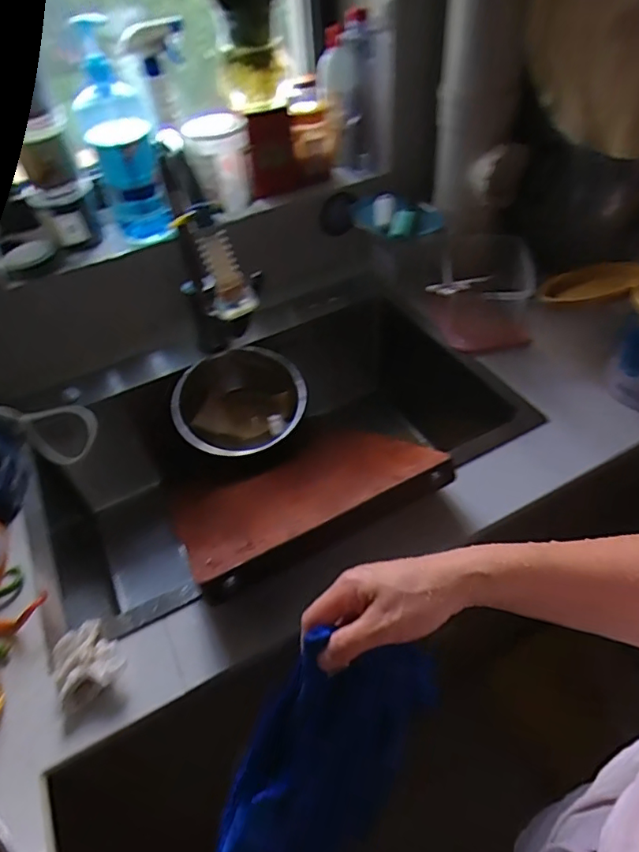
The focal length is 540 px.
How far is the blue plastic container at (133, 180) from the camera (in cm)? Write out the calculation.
Endpoints: (113, 119), (147, 244)
Real size ≈ 19.0 cm
Size in pixels = √((147 - 113)² + (244 - 119)²) = 130 px
Depth = focal length × real size / size in pixels = 540 × 19.0 / 130 = 78.9 cm
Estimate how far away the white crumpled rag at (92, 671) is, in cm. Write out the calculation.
Endpoints: (58, 699), (123, 659)
Real size ≈ 7.5 cm
Size in pixels = √((123 - 58)² + (699 - 659)²) = 76 px
Depth = focal length × real size / size in pixels = 540 × 7.5 / 76 = 53.3 cm
